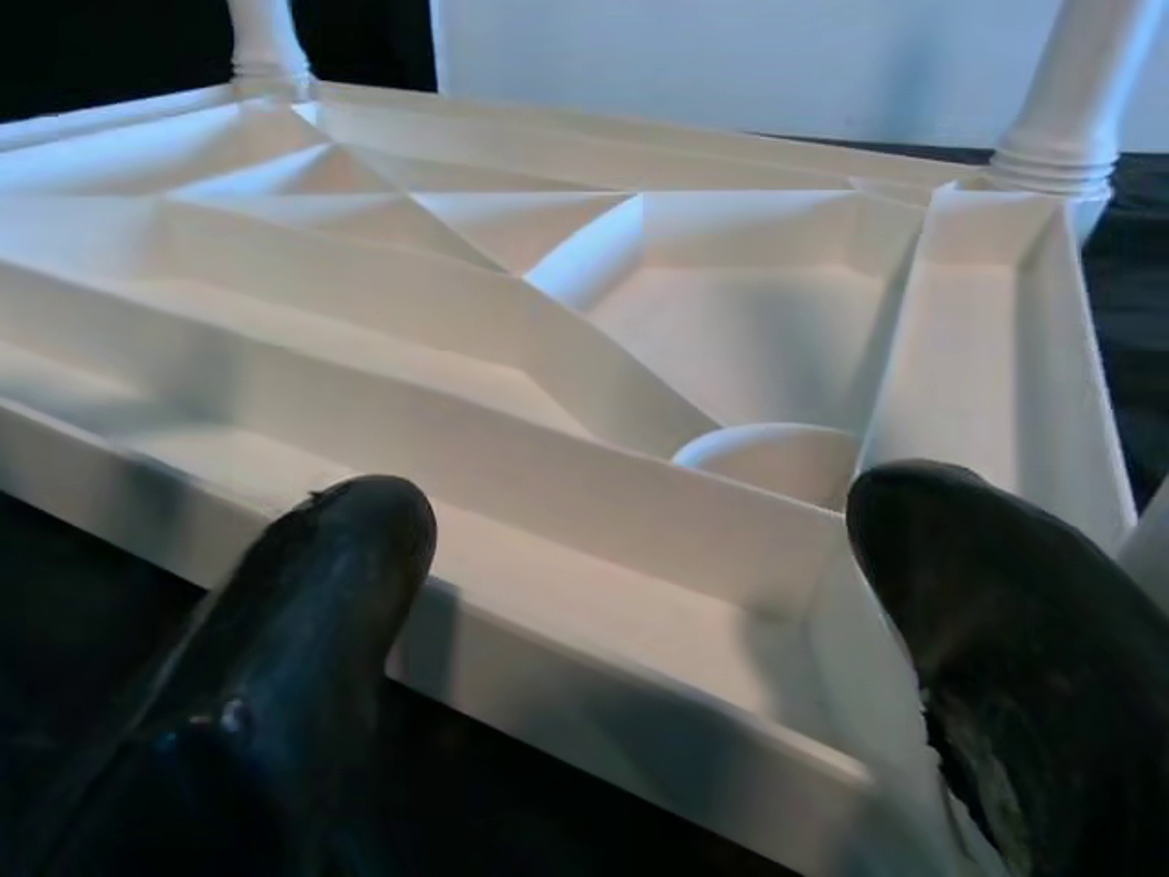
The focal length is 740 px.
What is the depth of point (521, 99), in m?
0.57
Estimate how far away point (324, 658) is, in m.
0.07
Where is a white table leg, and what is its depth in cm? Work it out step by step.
Location: (269, 63)
Endpoints: (234, 52), (301, 47)
Span in pixels = sqrt((301 - 234)**2 + (52 - 47)**2) = 67 px
Physical span ~ 3.2 cm
Distance from the camera = focal length * physical span / span in pixels = 740 * 3.2 / 67 = 35.3 cm
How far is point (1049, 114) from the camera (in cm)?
27.1
